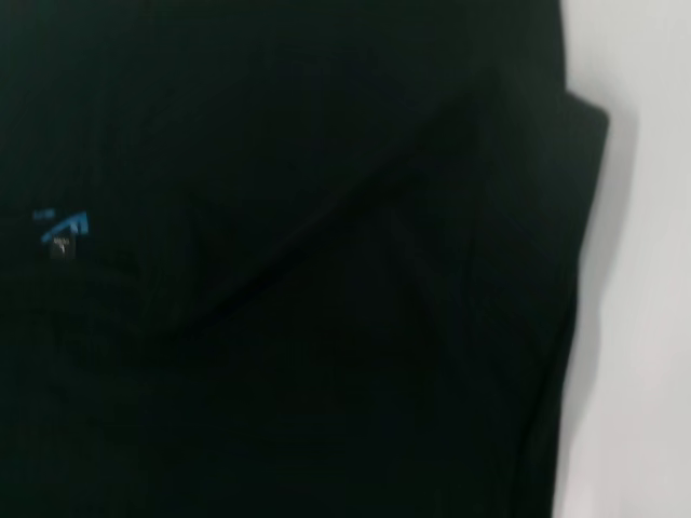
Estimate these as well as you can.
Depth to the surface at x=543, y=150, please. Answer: roughly 11.0 in
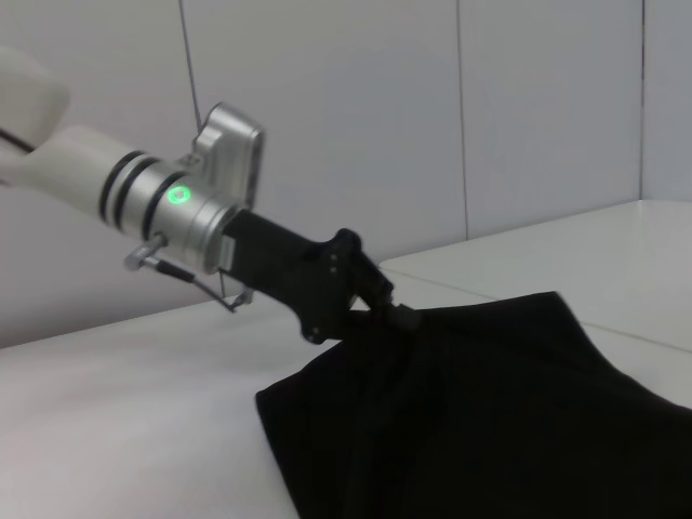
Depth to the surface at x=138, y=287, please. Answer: roughly 30.8 in
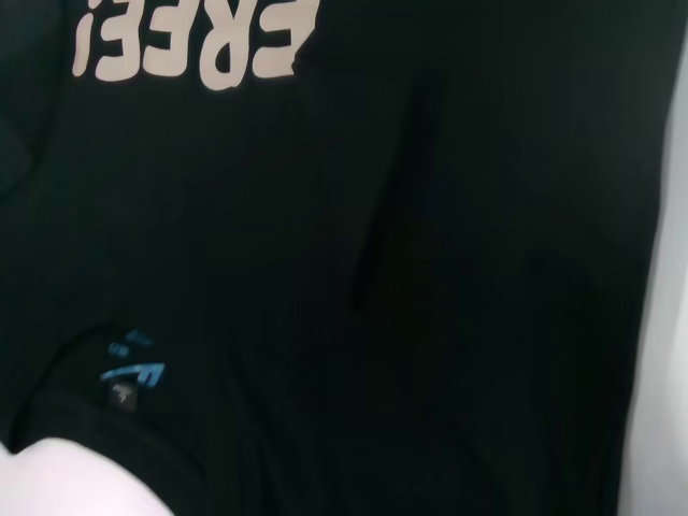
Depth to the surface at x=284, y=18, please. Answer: roughly 11.6 in
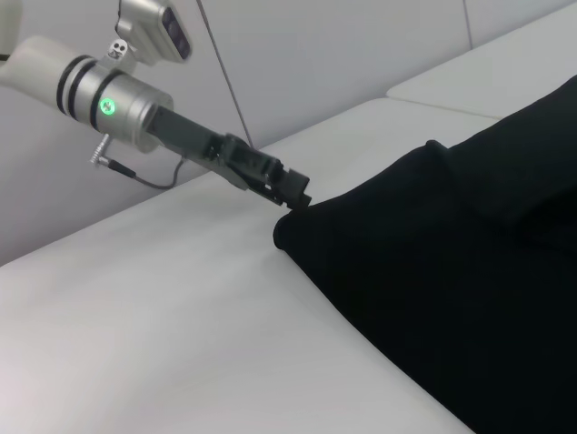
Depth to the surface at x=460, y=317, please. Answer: roughly 14.1 in
